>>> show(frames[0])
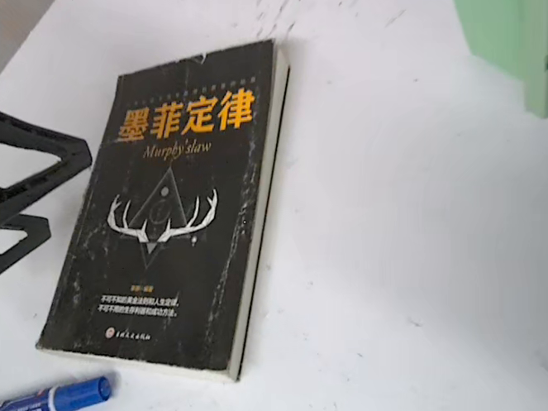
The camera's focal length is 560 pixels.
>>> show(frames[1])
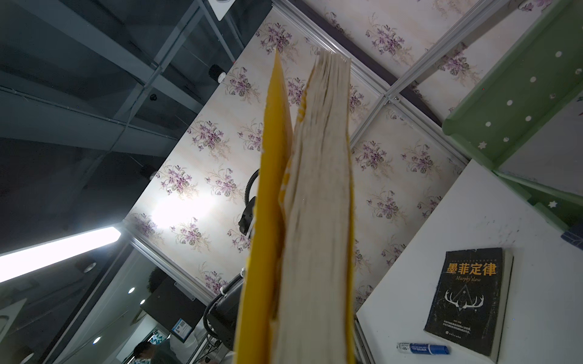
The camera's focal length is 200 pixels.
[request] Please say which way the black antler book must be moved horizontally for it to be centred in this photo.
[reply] left
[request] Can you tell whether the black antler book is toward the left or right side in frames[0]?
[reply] left
